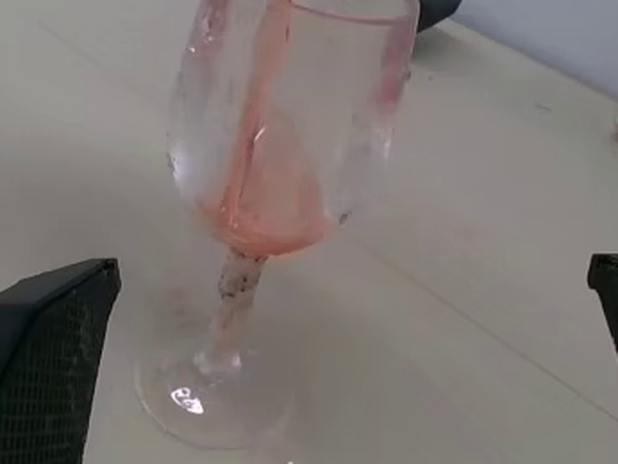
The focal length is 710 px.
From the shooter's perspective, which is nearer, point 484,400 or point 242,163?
point 242,163

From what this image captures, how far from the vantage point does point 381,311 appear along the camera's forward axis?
0.345 meters

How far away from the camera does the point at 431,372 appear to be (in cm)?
32.1

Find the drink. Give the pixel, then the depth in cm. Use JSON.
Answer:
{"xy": [267, 29], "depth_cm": 18.2}

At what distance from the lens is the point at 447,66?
618mm

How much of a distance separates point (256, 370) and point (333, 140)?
0.126 metres

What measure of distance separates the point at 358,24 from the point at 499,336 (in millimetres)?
216

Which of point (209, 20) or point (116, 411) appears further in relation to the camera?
point (116, 411)

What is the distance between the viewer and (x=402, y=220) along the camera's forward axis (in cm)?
41.3

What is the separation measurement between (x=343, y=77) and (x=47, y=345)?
0.134m

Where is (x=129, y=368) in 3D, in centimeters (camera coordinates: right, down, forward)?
(-7.1, 5.4, 27.7)

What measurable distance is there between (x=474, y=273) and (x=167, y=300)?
17.2cm

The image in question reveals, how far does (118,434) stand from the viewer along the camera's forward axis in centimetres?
25.3

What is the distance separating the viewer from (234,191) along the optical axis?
210 mm

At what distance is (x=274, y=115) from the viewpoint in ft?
0.640

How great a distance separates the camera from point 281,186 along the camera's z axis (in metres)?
0.209

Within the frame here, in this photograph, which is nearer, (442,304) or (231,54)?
(231,54)

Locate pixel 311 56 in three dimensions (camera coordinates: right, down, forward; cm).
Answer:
(0.1, -4.7, 18.6)
